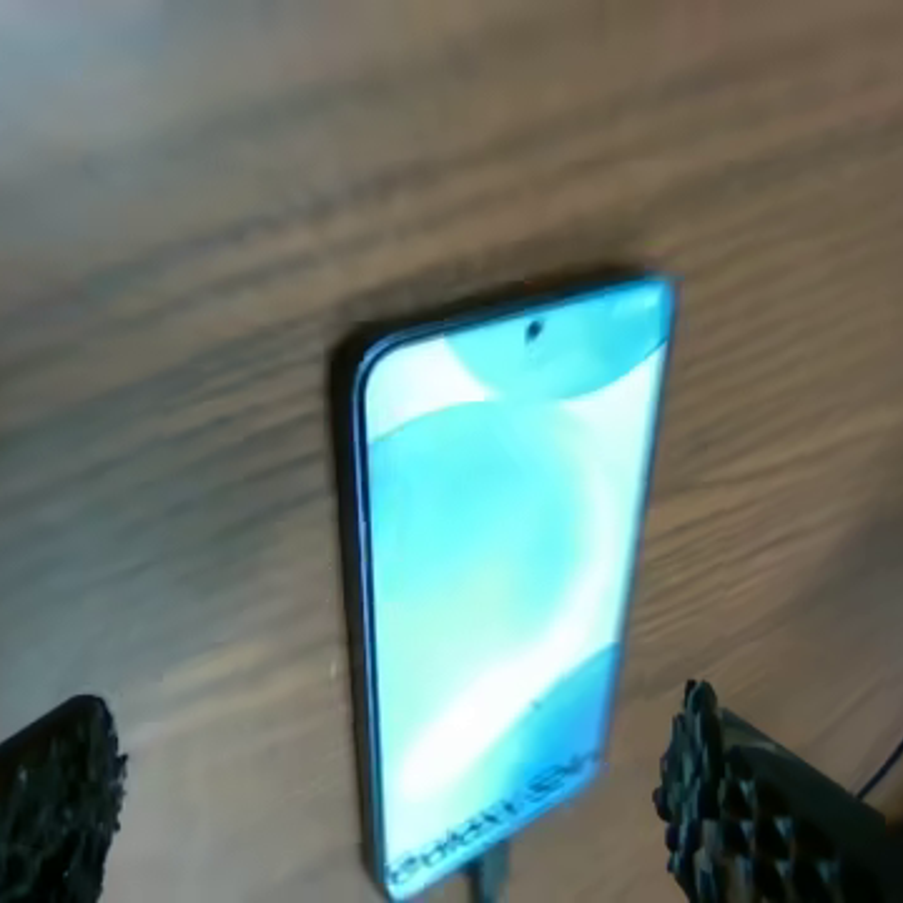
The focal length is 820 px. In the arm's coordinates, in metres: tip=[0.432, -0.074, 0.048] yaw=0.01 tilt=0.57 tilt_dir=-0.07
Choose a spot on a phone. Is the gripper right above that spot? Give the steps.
Phone: pixel (512, 578)
Where the gripper would land: (215, 512)
Error right in the image ≈ 0.062 m
Error up in the image ≈ -0.034 m
Image right, in the arm's axes = (cos(yaw), sin(yaw)) = (cos(0.01), sin(0.01)) = (1.000, 0.010)
Image up, in the arm's axes = (-sin(yaw), cos(yaw)) = (-0.010, 1.000)
Move = error right * image right + error up * image up = 0.062 * (1.000, 0.010) + (-0.034) * (-0.010, 1.000) = (0.062, -0.033) m
Target = tip + move = (0.432, -0.074) + (0.062, -0.033) = (0.494, -0.107) m
Length of the move = sqrt(0.062^2 + (-0.033)^2) = 0.070 m
Lined up (within 0.02 m)? 0.070 >= 0.02, so no
